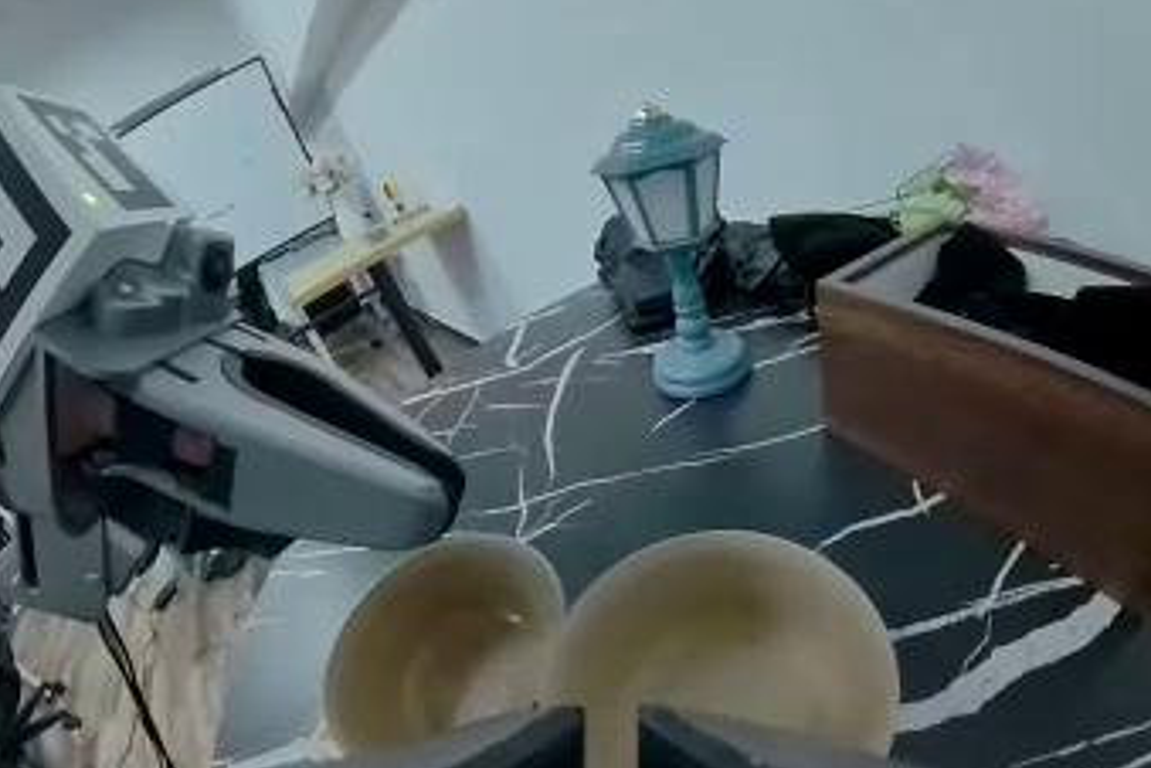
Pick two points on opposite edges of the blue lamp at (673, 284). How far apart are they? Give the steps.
Actual size ≈ 19.4 cm
Endpoints: (654, 105), (686, 399)
Size in pixels = √((686 - 654)² + (399 - 105)²) = 296 px
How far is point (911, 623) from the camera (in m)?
0.199
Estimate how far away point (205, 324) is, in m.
0.152
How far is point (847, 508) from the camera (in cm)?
25.6
